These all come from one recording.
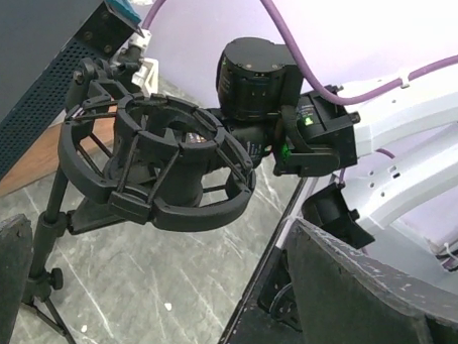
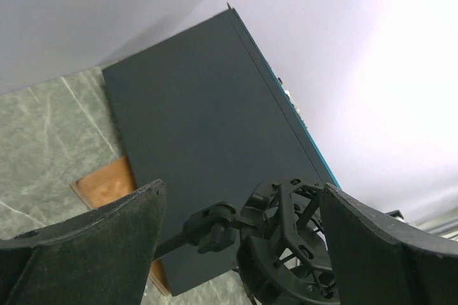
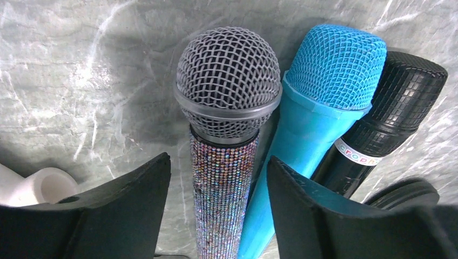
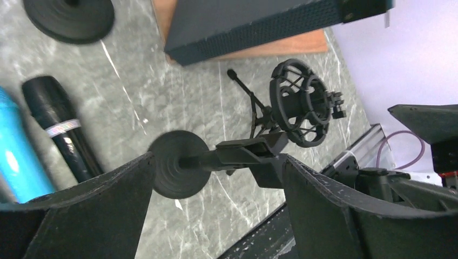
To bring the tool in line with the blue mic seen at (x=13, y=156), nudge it left.
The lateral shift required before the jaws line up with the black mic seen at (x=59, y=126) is 196 millimeters to the left.
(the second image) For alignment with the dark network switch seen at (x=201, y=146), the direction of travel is left.
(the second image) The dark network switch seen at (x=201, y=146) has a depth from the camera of 457 millimeters.
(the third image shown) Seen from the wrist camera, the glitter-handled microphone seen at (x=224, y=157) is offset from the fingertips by 4 millimeters to the right.
